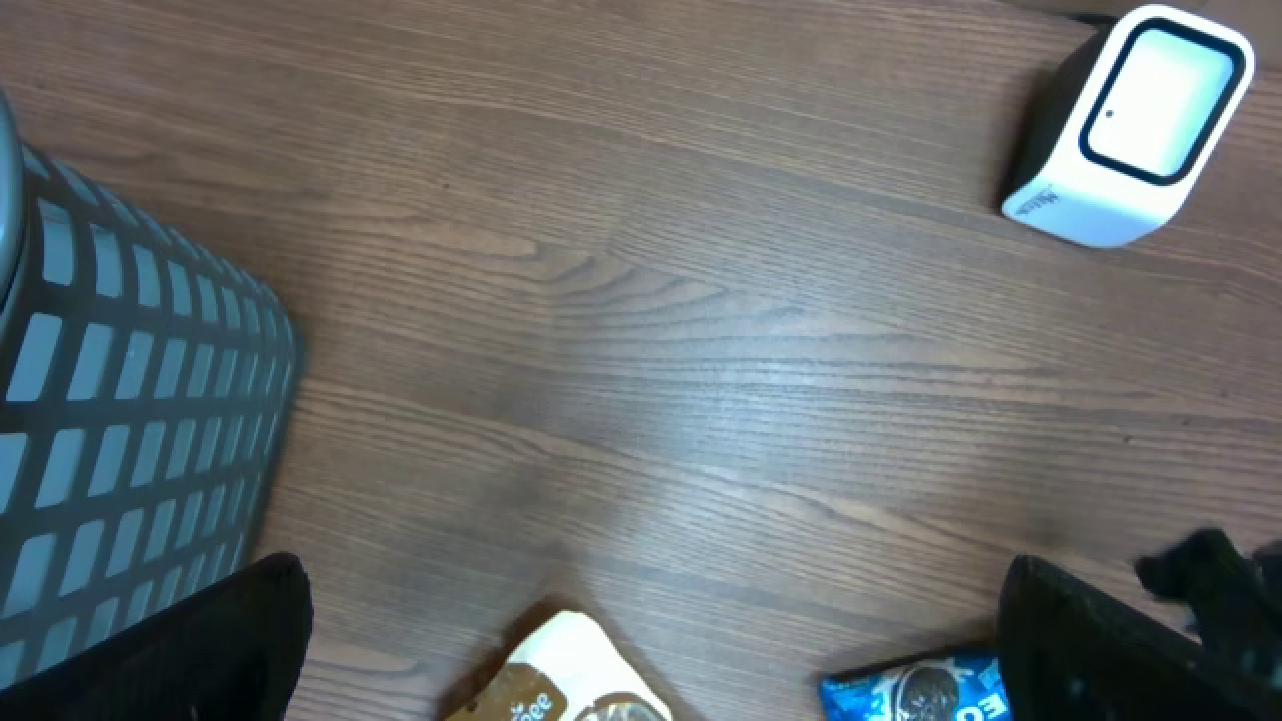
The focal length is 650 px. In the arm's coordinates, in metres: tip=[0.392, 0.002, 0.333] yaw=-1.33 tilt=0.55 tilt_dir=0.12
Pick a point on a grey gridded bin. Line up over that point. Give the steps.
Grey gridded bin: at (149, 343)
Spot straight below the gripper: (605, 457)
Gap right in the picture ≈ -0.172 m
Gap up in the picture ≈ 0.051 m
Picture right, in the arm's axes = (cos(yaw), sin(yaw)) = (cos(-1.33), sin(-1.33)) = (0.238, -0.971)
Picture up, in the arm's axes = (-sin(yaw), cos(yaw)) = (0.971, 0.238)
Move = gap right * picture right + gap up * picture up = -0.172 * (0.238, -0.971) + 0.051 * (0.971, 0.238) = (0.009, 0.179) m
Goal = tip + move = (0.392, 0.002) + (0.009, 0.179) = (0.401, 0.181) m
Distance to move = sqrt(0.009^2 + 0.179^2) = 0.179 m
Lined up to begin with (within 0.02 m)? 0.179 >= 0.02, so no
